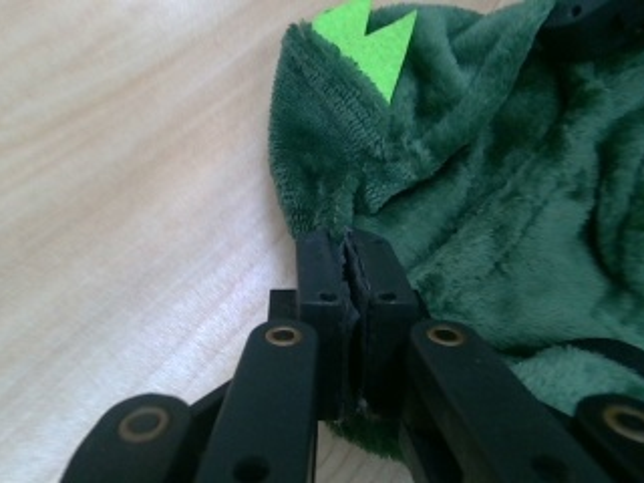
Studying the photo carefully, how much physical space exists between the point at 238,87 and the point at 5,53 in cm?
8.7

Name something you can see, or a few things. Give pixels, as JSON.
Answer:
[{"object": "fleece", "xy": [429, 182]}]

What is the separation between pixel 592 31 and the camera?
4.37 inches

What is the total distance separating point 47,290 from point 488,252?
0.131 meters

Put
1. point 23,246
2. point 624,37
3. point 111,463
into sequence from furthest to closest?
point 23,246, point 624,37, point 111,463

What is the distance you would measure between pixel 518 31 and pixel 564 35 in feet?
0.046

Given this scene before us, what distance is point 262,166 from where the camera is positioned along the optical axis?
156 millimetres

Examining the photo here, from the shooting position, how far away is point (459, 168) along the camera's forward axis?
0.127 metres

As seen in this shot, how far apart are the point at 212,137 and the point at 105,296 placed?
2.60 inches

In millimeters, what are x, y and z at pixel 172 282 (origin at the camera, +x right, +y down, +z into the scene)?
(-49, 13, 139)

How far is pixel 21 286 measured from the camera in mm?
131

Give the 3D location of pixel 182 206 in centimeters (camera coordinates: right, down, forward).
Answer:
(-4.8, -1.2, 14.7)

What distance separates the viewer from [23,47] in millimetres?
156

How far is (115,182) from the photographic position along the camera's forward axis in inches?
5.76

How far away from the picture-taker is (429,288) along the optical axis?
0.112 meters

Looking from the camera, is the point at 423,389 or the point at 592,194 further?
the point at 592,194

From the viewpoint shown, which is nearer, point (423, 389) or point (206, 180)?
point (423, 389)

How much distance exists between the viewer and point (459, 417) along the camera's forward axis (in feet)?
0.183
